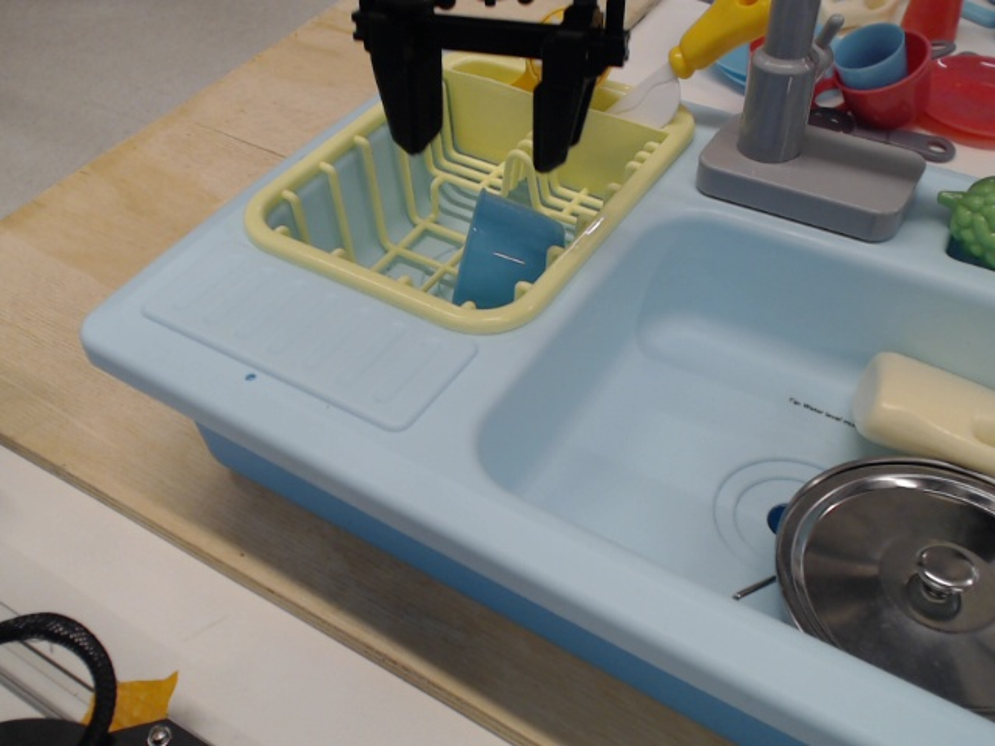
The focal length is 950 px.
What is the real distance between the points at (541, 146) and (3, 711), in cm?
24.2
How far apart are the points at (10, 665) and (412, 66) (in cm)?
23.7
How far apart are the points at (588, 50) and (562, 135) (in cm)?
3.0
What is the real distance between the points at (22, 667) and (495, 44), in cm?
24.8
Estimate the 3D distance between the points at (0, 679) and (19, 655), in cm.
0.8
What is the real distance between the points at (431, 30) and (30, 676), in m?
0.246
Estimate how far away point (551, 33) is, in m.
0.327
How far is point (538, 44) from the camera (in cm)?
32.8
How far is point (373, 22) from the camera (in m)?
0.337
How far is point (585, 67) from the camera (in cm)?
32.5
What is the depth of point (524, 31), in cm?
32.9
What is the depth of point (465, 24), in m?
0.337
